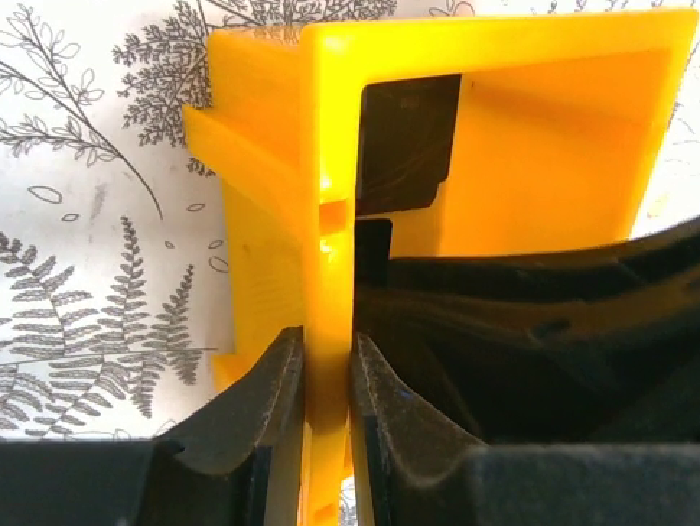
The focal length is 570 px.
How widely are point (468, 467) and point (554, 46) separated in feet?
0.378

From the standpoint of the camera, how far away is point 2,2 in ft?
0.428

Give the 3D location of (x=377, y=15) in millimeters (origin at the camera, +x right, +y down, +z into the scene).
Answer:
(9, -82, 188)

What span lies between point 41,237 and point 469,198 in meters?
0.154

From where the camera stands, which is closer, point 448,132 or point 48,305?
point 48,305

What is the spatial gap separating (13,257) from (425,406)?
0.126 meters

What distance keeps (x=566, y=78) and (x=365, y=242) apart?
83mm

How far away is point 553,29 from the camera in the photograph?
0.408ft

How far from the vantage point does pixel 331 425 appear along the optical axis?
139 millimetres

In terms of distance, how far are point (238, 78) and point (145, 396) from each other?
119 millimetres

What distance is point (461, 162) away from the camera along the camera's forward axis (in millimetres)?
226

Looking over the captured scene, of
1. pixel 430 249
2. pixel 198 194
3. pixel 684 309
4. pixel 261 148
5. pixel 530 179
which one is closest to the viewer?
pixel 684 309

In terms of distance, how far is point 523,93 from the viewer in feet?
0.642

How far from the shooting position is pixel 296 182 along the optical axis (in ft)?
0.369

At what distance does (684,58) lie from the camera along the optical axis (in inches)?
6.29

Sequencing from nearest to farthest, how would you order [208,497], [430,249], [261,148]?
[208,497] < [261,148] < [430,249]

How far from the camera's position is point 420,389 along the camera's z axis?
166 mm

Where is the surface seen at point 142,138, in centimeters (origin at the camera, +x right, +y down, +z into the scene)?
(-6.0, -3.6, 16.1)

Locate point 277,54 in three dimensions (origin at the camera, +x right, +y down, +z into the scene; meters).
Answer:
(-0.015, -0.044, 0.120)

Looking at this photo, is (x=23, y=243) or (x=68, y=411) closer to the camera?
(x=23, y=243)

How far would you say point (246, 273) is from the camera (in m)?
0.178

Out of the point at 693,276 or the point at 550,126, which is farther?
the point at 550,126

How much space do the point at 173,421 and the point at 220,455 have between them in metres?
0.154
